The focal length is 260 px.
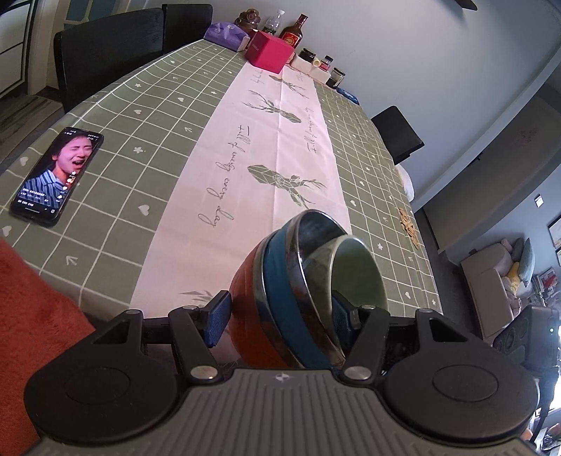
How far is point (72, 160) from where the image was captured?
23.7 centimetres

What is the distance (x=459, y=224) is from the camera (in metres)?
2.30

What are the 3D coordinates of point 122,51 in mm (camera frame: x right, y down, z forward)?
(-348, -399, 385)

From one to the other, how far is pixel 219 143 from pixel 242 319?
13.82 inches

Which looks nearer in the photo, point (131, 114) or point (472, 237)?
point (131, 114)

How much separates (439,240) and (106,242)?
2985mm

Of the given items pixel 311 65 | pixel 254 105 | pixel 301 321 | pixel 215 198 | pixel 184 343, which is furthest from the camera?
pixel 311 65

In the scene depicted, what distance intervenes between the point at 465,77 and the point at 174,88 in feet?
4.84

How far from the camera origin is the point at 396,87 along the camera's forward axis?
112.0cm

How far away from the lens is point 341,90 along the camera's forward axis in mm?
1130

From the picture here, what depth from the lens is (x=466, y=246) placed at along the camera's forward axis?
2228mm

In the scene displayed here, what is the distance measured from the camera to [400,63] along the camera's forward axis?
1.01 metres

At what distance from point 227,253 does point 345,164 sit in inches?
16.96

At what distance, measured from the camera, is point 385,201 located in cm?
60.6

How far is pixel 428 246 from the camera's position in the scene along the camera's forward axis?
7.753 ft

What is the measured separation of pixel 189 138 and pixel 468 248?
9.247 feet

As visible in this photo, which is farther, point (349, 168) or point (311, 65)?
point (311, 65)

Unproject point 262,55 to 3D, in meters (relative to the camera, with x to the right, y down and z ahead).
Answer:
(-0.065, -0.607, 0.740)

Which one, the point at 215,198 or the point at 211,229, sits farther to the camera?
the point at 215,198

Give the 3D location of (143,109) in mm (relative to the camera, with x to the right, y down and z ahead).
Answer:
(-236, -212, 366)

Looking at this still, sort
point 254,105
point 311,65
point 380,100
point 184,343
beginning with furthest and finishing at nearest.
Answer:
point 380,100 > point 311,65 > point 254,105 > point 184,343

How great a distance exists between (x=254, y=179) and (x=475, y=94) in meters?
1.52

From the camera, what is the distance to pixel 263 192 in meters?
0.39
